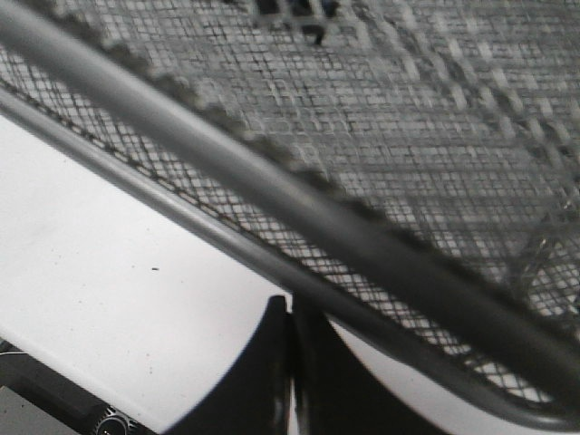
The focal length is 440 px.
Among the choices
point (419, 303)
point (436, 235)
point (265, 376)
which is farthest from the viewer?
point (436, 235)

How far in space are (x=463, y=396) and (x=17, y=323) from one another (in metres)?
0.179

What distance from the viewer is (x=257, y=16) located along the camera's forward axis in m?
0.194

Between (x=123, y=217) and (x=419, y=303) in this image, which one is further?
(x=123, y=217)

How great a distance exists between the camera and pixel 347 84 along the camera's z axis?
19.4 cm

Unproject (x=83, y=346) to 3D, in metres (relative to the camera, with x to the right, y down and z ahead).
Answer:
(-0.091, 0.060, 0.194)

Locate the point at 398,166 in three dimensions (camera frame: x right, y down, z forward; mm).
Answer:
(45, -18, 190)

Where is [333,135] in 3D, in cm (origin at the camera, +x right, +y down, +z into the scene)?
(1.7, -3.1, 19.1)

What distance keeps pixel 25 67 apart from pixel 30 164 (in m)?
0.041

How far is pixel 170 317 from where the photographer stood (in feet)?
0.649

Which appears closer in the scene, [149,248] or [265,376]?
[265,376]

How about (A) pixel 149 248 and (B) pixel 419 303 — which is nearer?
(B) pixel 419 303

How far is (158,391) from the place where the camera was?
196 millimetres

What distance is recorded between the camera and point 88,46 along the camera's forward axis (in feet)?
0.381

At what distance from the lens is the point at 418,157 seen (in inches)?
7.52

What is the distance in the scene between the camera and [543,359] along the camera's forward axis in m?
0.104

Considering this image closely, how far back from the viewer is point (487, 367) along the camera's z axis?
14.5 cm

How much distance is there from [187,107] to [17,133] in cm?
12.4

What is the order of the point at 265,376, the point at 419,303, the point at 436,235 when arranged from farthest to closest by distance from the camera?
the point at 436,235 → the point at 419,303 → the point at 265,376

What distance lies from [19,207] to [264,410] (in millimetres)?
175

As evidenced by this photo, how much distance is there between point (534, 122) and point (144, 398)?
20.7 cm

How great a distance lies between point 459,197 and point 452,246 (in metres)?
0.021

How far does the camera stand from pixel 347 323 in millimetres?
115
